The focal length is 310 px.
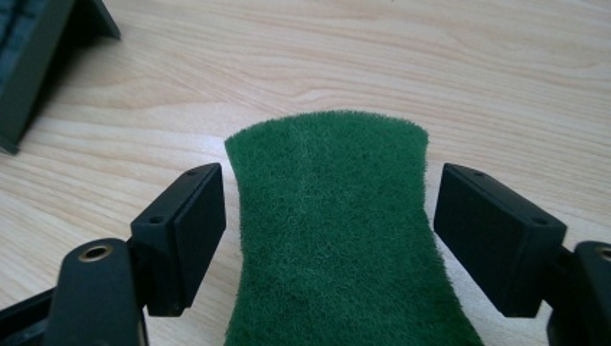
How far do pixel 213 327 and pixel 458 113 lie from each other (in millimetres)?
145

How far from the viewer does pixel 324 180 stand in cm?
9.9

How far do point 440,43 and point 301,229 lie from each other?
0.150 m

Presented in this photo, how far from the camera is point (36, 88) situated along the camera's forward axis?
0.157 m

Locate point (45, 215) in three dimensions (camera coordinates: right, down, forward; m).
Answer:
(-0.113, 0.019, 0.136)

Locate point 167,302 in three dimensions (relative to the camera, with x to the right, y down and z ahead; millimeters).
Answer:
(-30, 28, 68)

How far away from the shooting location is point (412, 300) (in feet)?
0.269

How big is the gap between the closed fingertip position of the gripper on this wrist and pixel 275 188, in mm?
22

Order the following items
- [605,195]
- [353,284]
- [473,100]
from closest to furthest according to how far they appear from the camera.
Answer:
[353,284], [605,195], [473,100]

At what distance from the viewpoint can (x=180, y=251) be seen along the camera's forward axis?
2.67 inches

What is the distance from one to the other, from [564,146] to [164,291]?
0.172m

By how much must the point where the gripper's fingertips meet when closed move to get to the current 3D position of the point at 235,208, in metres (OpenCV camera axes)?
(-0.038, 0.008, 0.020)

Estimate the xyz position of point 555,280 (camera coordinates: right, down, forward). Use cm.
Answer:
(5.1, 2.2, 6.4)

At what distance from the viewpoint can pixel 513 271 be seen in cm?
6.7

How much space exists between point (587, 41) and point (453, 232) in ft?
0.566

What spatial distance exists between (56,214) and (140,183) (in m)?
0.037

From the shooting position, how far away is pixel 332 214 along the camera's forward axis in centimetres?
9.4

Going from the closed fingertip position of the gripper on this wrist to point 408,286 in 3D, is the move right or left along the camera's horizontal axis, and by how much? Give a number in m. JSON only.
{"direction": "right", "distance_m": 0.019}

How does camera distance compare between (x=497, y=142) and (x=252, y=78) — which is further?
(x=252, y=78)

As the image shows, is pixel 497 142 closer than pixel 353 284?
No

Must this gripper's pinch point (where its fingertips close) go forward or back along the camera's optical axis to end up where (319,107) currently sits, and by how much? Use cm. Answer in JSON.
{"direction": "forward", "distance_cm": 4.7}

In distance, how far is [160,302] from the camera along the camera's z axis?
0.225 ft

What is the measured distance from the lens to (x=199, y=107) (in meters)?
0.163

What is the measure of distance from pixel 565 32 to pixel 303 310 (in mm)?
216

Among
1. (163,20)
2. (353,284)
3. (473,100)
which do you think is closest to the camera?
(353,284)

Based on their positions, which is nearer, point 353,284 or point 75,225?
point 353,284

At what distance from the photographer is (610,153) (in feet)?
0.460
